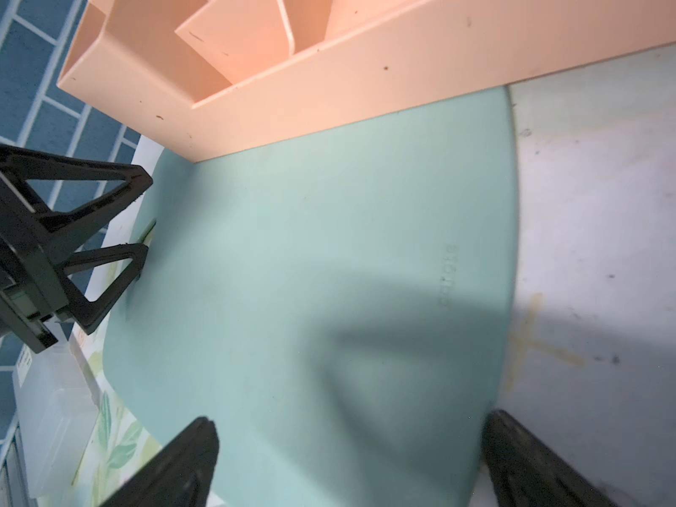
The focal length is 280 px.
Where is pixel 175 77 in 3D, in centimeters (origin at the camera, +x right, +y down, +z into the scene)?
(-9.1, -9.2, 16.0)

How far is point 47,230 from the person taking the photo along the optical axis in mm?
167

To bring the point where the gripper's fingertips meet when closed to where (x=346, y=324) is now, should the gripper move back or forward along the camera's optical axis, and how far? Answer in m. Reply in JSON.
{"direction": "forward", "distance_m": 0.030}

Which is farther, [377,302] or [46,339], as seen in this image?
[46,339]

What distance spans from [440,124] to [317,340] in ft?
0.34

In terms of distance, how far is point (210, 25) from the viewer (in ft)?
0.52

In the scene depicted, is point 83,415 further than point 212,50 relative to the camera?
Yes

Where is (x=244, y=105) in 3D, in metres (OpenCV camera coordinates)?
(-0.047, -0.069, 0.144)

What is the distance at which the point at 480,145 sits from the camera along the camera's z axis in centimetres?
11.1

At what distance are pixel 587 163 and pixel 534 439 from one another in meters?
0.08

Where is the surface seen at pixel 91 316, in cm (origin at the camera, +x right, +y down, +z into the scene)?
(-19.4, 4.6, 22.1)

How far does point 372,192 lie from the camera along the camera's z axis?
0.13 metres

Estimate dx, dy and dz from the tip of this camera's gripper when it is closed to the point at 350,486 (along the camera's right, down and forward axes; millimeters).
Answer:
(5, 32, 13)

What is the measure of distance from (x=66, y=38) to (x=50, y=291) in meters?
0.37

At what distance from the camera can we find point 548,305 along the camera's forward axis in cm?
9.0

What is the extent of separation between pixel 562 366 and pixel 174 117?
0.725 feet

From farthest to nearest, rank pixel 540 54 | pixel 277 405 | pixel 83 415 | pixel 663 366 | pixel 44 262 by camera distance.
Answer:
pixel 83 415
pixel 44 262
pixel 277 405
pixel 540 54
pixel 663 366

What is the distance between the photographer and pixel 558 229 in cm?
9.4

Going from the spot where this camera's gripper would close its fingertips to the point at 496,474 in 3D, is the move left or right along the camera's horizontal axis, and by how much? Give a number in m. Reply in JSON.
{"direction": "right", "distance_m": 0.048}

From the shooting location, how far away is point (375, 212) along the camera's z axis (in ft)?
0.42

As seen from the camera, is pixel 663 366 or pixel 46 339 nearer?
pixel 663 366

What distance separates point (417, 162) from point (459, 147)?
0.056 ft

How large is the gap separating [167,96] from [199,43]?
1.42 inches

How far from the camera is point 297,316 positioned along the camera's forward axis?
140mm

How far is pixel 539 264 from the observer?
0.09 meters

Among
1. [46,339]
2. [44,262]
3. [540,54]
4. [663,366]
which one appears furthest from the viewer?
[46,339]

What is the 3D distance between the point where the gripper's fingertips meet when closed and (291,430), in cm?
4.5
